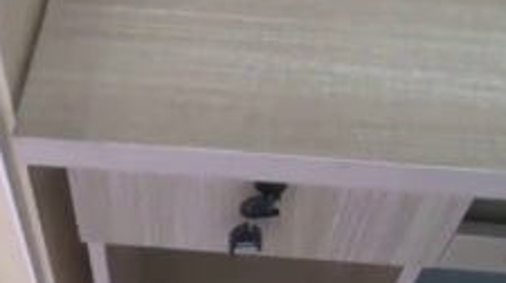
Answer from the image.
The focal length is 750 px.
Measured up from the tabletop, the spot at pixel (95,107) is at 0 mm.
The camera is 358 mm above the tabletop.
